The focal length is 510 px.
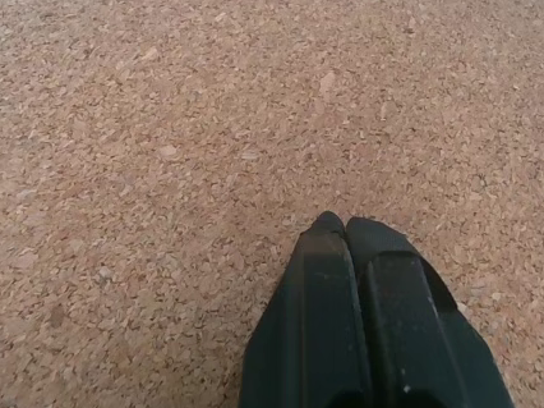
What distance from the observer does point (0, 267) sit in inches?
4.04

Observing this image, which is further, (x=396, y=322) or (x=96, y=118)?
(x=96, y=118)

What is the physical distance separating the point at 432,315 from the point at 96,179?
0.080 meters

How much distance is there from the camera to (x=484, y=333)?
0.095 m

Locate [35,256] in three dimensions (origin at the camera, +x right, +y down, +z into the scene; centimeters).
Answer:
(-4.7, 1.0, 10.4)

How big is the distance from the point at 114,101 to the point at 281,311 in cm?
8.0

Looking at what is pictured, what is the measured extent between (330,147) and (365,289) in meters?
0.055

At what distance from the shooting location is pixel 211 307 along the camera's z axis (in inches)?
3.86

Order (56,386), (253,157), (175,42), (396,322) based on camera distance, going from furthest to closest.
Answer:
(175,42) → (253,157) → (56,386) → (396,322)

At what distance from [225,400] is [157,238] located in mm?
36

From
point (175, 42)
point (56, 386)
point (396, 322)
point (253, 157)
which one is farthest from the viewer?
point (175, 42)

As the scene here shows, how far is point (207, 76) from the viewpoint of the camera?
0.135 meters

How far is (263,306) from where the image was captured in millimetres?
98

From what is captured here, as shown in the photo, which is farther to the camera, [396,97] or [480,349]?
[396,97]

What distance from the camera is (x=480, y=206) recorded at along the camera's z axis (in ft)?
0.367

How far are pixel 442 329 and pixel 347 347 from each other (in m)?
0.014

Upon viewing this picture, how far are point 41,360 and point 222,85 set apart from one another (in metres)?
0.077

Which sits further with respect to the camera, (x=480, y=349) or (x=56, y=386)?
(x=56, y=386)

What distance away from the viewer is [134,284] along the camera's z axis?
0.101 m

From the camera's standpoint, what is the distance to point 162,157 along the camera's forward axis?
0.119 meters

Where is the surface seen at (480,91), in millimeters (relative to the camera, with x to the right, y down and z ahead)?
(57, -31, 133)

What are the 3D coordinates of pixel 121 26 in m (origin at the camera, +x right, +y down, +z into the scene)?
(-0.043, -0.051, 0.146)

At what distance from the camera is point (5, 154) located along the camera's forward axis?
0.390 feet
